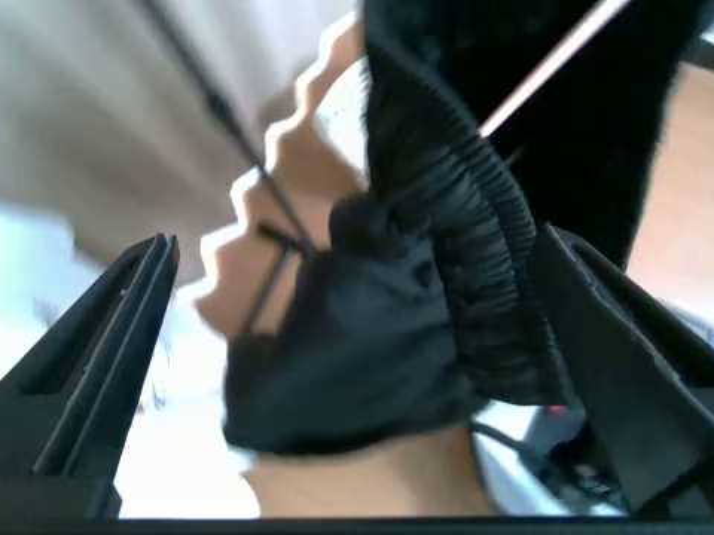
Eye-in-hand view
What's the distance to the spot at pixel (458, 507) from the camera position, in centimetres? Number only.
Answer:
123.8
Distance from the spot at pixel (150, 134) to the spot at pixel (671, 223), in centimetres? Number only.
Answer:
135.5
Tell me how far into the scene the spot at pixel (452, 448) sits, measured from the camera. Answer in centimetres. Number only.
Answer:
129.3
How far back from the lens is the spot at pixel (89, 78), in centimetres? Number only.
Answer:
75.2
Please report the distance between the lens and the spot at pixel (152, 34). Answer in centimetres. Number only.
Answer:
84.3
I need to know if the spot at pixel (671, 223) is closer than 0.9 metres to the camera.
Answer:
Nope.
